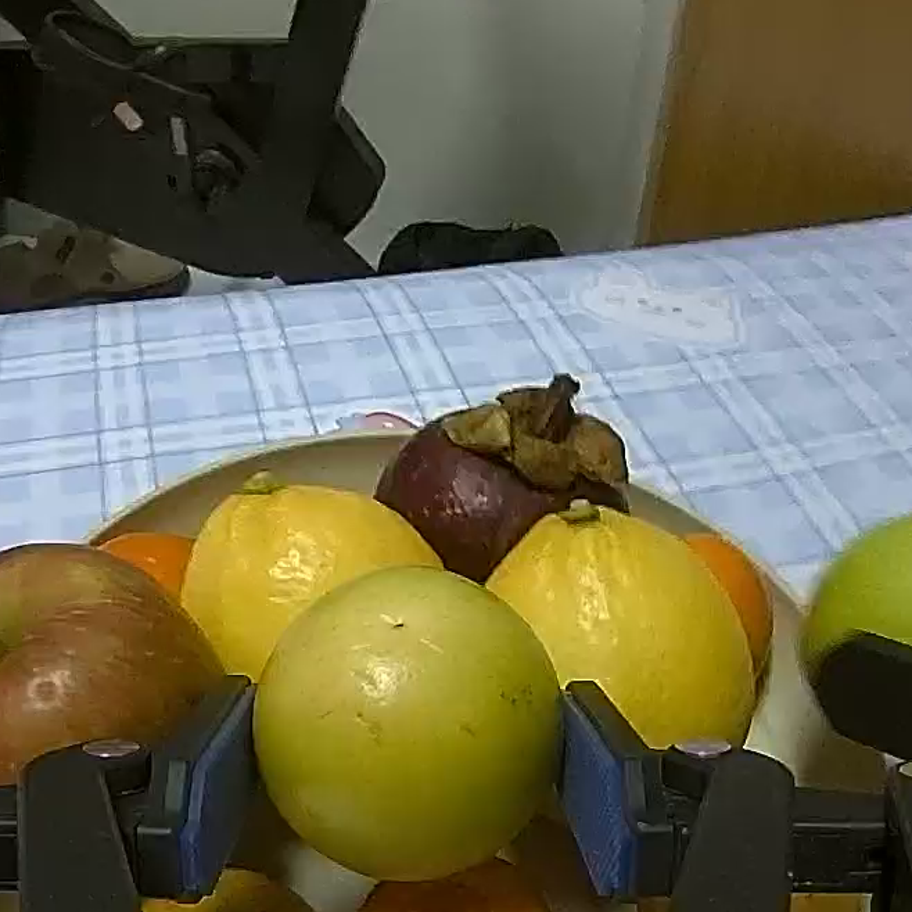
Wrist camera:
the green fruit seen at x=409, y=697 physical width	4.1 cm
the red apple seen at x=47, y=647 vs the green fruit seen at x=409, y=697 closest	the green fruit
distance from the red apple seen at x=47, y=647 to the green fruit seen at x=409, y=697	6.3 cm
